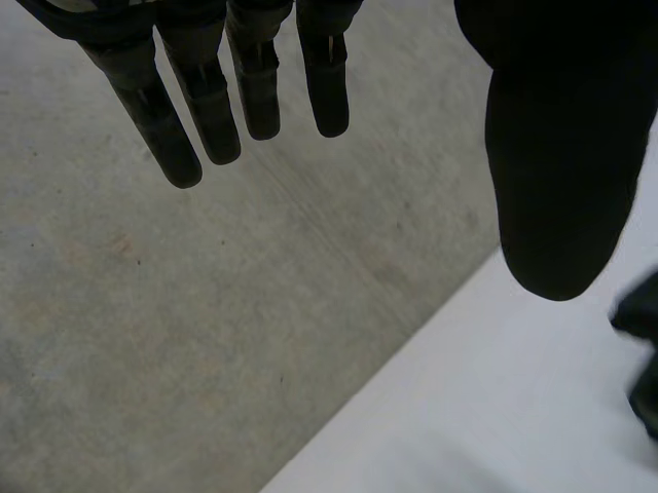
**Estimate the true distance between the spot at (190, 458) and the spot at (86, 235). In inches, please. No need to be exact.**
Just about 14 inches.

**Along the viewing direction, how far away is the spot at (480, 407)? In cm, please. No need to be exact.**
40 centimetres, roughly.

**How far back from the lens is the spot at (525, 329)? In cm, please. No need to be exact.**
I'd estimate 45 centimetres.

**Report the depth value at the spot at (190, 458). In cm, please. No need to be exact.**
I'd say 59 centimetres.

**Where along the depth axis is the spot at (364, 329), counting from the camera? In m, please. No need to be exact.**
Maybe 0.66 metres.

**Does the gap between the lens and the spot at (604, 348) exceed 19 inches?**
no

